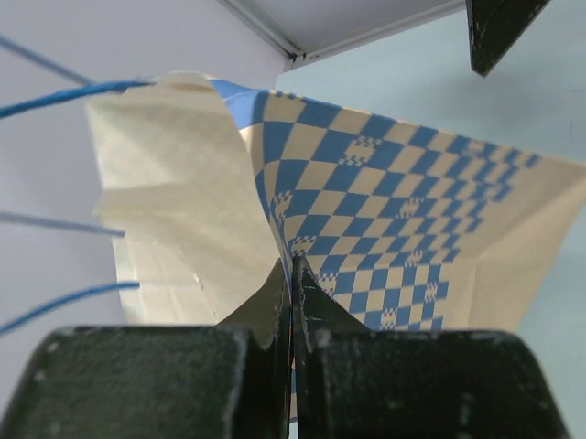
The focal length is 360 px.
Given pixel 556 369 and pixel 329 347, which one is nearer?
pixel 329 347

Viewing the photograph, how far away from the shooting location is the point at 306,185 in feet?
0.460

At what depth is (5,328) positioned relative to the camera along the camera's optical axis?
0.451 metres

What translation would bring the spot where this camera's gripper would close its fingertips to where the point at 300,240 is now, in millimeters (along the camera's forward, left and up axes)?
(12, -4, 9)

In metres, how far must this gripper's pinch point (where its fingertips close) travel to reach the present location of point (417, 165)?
0.075

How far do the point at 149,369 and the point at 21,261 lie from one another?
1.800 ft

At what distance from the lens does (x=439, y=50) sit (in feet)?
1.724

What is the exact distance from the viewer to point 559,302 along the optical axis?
0.369 m

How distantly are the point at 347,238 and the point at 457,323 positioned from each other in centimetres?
14.7

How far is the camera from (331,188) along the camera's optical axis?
0.489 ft

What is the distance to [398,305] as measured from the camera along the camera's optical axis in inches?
8.87

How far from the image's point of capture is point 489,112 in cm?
45.9

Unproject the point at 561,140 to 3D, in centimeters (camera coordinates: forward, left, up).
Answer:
(39.9, -30.0, 9.3)

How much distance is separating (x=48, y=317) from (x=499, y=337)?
1.926 ft

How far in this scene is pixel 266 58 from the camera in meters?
0.751

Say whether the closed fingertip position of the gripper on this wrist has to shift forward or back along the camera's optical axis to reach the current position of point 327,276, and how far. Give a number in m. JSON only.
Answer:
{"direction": "forward", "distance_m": 0.039}

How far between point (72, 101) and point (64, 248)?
205 millimetres

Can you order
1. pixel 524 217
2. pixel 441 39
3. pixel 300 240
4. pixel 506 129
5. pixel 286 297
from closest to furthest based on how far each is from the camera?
pixel 286 297 → pixel 300 240 → pixel 524 217 → pixel 506 129 → pixel 441 39

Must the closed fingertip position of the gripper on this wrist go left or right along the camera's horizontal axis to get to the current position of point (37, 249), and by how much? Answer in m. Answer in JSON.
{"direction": "left", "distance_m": 0.342}

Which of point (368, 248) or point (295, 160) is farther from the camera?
point (368, 248)

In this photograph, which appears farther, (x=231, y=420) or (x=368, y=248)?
(x=368, y=248)

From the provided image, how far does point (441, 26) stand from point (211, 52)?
15.51 inches

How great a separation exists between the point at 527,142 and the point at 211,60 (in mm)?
529

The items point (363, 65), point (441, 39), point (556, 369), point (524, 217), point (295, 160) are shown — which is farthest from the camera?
point (363, 65)

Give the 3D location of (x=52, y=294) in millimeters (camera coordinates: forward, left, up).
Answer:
(486, 334, -98)

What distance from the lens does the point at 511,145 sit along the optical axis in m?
0.432

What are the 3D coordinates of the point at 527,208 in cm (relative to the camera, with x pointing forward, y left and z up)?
(24.5, -16.0, 1.0)
